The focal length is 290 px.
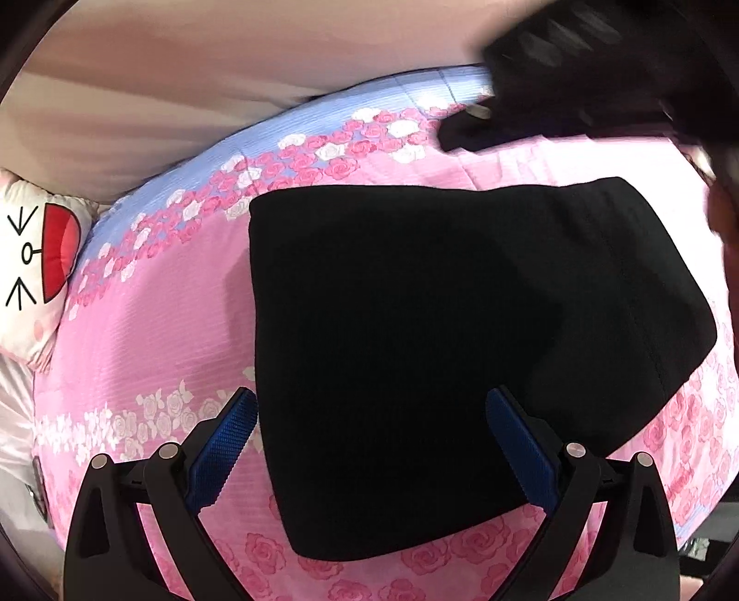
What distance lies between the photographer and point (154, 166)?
14.13 inches

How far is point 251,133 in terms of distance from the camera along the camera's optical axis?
0.355m

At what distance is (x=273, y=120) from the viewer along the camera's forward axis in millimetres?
356

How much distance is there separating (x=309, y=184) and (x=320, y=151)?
61mm

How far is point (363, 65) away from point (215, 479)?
0.431m

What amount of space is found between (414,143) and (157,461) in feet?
1.062

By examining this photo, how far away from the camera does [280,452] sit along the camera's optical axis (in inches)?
5.19

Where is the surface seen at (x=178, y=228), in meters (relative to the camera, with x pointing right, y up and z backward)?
(-0.240, 0.092, -0.295)

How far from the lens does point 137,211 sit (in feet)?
1.164

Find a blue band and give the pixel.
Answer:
(261, 132)

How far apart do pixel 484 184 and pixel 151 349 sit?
1.176 feet

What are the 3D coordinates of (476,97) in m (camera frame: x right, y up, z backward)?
(0.147, 0.283, -0.305)

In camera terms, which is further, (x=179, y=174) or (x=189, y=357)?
(x=179, y=174)

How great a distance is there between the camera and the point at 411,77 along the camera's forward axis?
33.6 centimetres

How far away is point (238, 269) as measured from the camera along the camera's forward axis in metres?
0.240

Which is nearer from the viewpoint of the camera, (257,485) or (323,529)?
(323,529)

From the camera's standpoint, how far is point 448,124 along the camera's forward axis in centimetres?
8.9

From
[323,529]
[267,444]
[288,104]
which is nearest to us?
[323,529]
